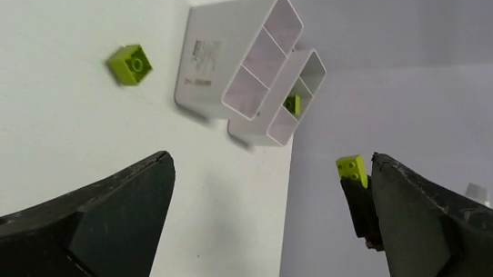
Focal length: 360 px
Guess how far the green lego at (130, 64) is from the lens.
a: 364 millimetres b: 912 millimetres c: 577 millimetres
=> a: 364 millimetres
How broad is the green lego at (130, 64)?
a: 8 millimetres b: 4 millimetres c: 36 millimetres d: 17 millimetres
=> c: 36 millimetres
